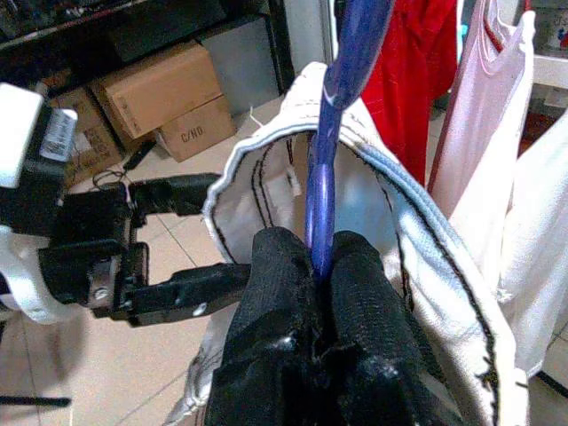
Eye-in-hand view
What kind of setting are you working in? I'm indoors in a room with a light tiled floor, with cardboard boxes and hanging fabric around.
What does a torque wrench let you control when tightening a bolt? How much turning force is applied
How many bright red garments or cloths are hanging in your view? One
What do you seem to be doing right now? I seem to be handling a white cloth item by a blue-purple hanger or handle, near some hanging clothes.
what's the gap in depth from pixel [106, 315] to pixel [508, 198]
(in m) Round it. Digits only. 0.19
